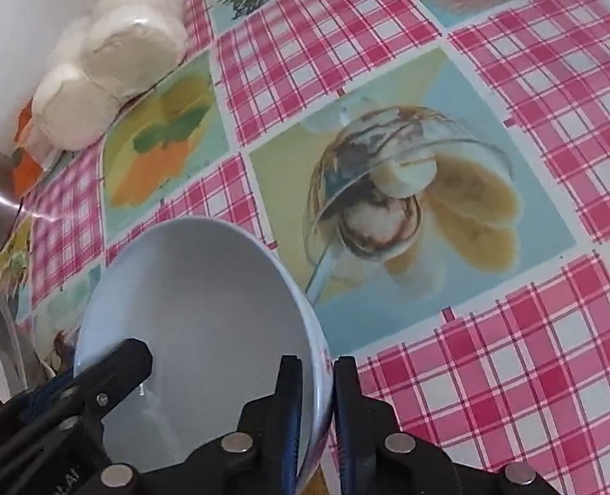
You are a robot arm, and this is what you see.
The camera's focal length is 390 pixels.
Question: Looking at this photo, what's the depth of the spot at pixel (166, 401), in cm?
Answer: 15.0 cm.

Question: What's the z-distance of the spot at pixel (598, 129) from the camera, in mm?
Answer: 122 mm.

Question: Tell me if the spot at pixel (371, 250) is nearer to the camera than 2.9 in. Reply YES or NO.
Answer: NO.

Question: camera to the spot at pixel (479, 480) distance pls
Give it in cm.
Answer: 6.5 cm.

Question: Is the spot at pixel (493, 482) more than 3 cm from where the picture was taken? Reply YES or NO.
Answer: YES.

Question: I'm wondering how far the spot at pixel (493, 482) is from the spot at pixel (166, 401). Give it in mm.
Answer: 132 mm.

